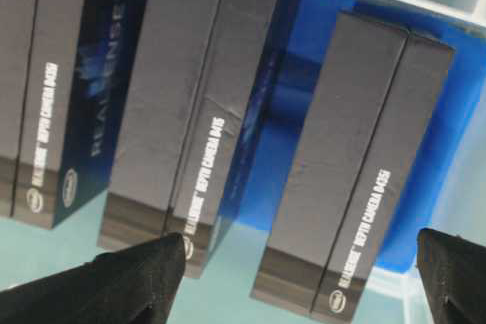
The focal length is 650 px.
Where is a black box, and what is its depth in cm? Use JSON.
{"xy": [365, 49], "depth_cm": 28.1}
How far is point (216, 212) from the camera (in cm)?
31.6
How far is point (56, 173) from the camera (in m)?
0.32
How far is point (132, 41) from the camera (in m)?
0.37
